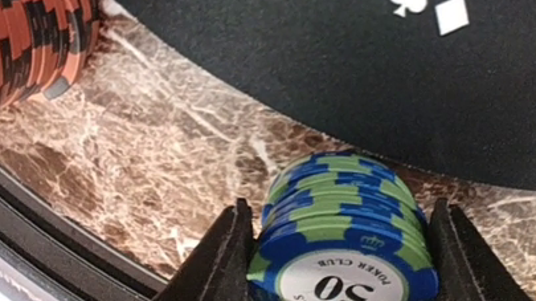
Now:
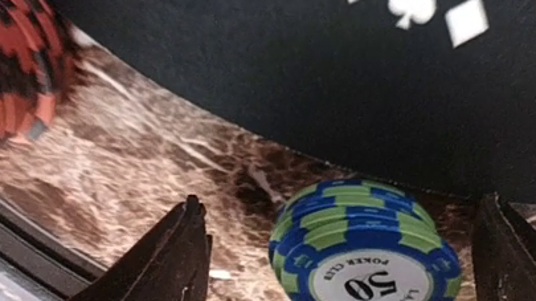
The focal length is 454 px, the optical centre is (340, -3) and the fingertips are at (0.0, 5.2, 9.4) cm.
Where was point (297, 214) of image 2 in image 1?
[291, 187]
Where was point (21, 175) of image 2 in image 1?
[24, 139]
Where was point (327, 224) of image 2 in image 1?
[317, 202]
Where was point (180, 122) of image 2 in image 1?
[193, 91]
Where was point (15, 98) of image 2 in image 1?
[49, 52]
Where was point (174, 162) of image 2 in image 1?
[180, 129]
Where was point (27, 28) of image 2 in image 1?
out of view
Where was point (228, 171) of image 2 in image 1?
[230, 140]
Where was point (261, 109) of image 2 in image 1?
[270, 81]
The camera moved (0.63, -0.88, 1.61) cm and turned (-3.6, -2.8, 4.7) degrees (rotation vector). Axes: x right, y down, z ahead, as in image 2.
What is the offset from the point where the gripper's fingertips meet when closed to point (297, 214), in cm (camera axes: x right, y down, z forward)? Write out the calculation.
Match in image 1: (291, 187)
Lens distortion: too large to triangulate
Depth ≈ 9.0 cm
Right of the camera ≈ -0.9 cm
Down from the camera ≈ 4.7 cm
From the fingertips = (right, down, depth) - fingertips = (-0.9, 4.7, 9.0) - (0.0, 5.2, 9.4) = (-0.9, -0.5, -0.4) cm
Would the fingertips close on that exact spot? yes
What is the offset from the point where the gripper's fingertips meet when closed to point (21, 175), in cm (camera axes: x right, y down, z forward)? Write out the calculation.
Match in image 1: (24, 139)
Lens distortion: too large to triangulate
Depth ≈ 11.0 cm
Right of the camera ≈ -9.9 cm
Down from the camera ≈ 5.6 cm
From the fingertips = (right, down, depth) - fingertips = (-9.9, 5.6, 11.0) - (0.0, 5.2, 9.4) = (-9.9, 0.4, 1.6) cm
Would the fingertips close on that exact spot? no
